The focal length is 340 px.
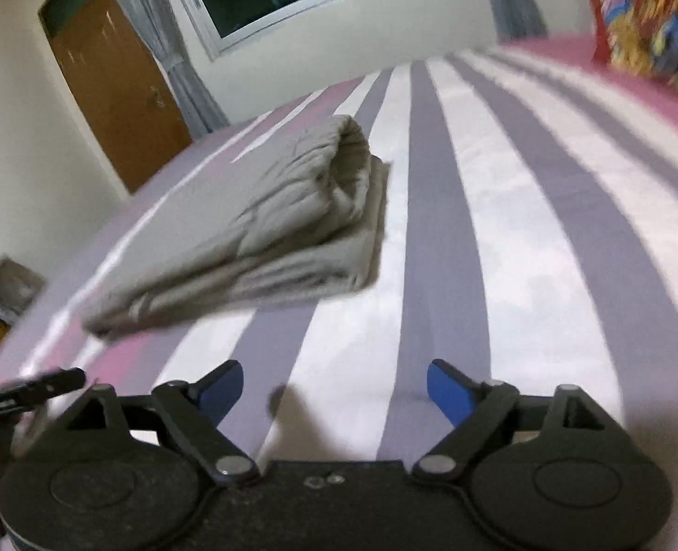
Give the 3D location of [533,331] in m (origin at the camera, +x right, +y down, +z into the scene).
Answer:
(0.081, 0.023, 0.126)

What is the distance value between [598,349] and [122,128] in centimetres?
246.7

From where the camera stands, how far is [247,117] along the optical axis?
173.7 centimetres

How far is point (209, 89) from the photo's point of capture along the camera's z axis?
1647mm

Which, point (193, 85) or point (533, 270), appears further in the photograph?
point (193, 85)

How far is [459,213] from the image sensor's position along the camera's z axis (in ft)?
0.682

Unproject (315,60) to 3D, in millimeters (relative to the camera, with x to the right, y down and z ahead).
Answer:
(-123, -1105, 1505)

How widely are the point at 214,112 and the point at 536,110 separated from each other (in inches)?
70.40

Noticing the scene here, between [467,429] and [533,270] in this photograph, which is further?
[533,270]

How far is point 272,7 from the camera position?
4.506 feet

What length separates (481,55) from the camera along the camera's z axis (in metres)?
0.644

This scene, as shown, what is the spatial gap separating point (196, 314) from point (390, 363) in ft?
0.495

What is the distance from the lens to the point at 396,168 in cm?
29.4

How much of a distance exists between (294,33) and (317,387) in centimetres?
183.0

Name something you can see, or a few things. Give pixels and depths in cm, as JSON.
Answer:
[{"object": "pants", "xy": [262, 221], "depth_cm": 20.5}]

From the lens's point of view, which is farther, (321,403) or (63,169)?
(63,169)

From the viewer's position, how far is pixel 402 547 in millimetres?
36

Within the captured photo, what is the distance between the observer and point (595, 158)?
193 millimetres
